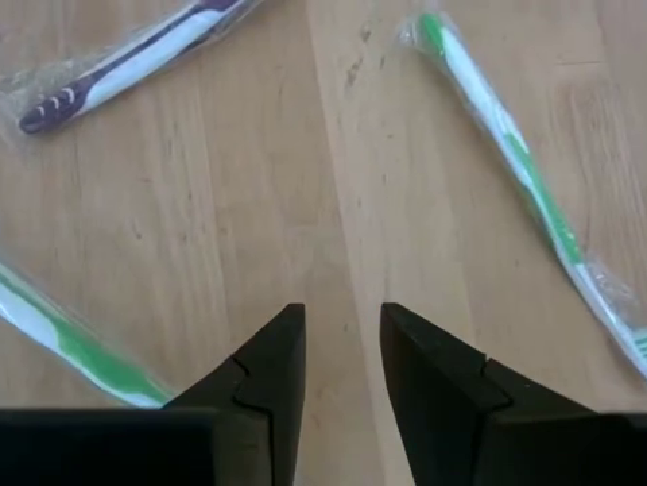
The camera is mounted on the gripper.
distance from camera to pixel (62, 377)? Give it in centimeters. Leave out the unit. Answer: 13.8
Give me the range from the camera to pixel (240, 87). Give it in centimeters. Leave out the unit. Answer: 16.7
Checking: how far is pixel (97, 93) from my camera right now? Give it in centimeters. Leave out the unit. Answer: 14.9
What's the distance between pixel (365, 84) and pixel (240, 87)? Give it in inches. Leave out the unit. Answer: 2.0
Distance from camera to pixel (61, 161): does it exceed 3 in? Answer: yes
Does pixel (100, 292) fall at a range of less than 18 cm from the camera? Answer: yes
